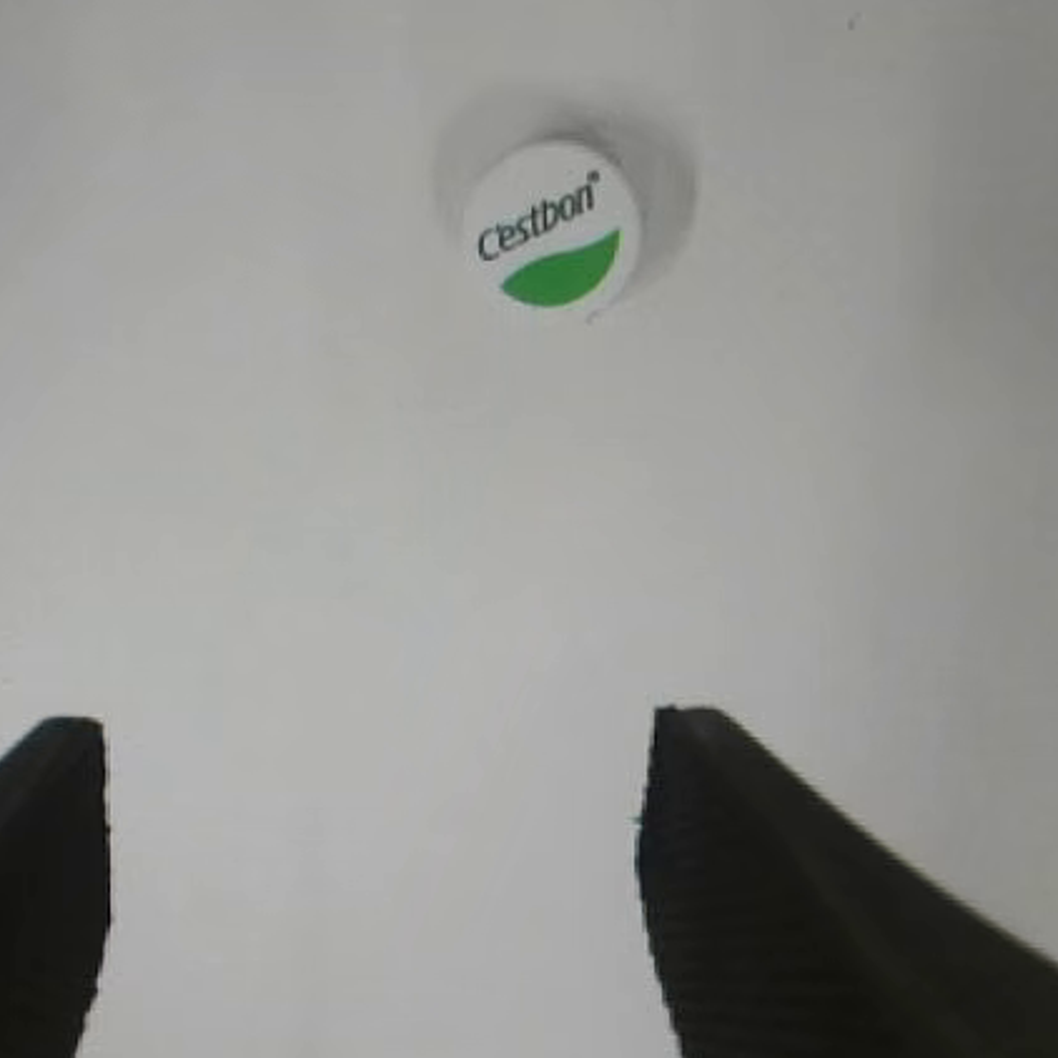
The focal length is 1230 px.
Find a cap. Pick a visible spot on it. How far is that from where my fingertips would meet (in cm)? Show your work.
Where the fingertips would meet: at (377, 803), depth: about 12.1 cm
Cap: at (555, 226), depth: about 20.6 cm
Forward = object depth - fingertip depth = 20.6 - 12.1 = 8.5 cm
Right of the fingertips: about 2.9 cm
Down from the fingertips: about -7.9 cm
Distance = sqrt(forward^2 + right^2 + down^2) = sqrt(8.5^2 + 2.9^2 + (-7.9)^2) = 12.0 cm
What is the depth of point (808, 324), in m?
0.21
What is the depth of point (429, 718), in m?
0.25
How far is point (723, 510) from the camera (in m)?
0.23
